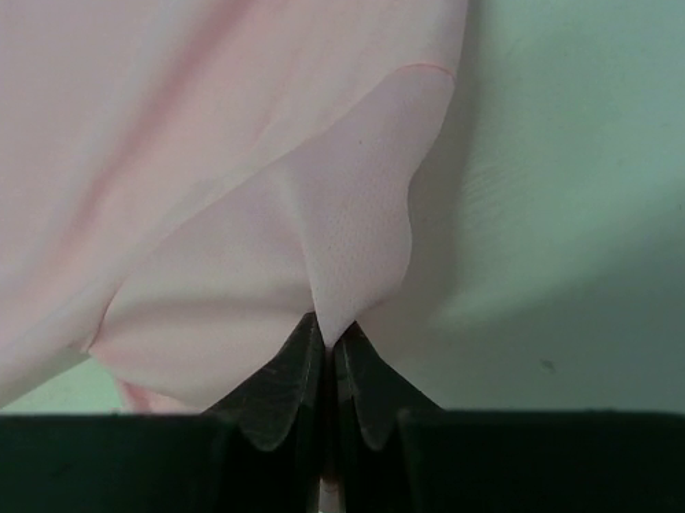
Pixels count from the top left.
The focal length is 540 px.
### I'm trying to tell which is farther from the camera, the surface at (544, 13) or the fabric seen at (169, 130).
The more distant is the fabric seen at (169, 130).

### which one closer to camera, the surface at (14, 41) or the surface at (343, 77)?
The closer one is the surface at (343, 77).

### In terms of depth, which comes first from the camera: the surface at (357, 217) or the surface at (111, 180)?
Pretty sure it's the surface at (357, 217).

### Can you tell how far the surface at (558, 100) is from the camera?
The depth is 17.1 cm.

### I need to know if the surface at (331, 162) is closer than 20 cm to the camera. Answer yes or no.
Yes

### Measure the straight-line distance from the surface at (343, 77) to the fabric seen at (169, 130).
roughly 7.4 cm

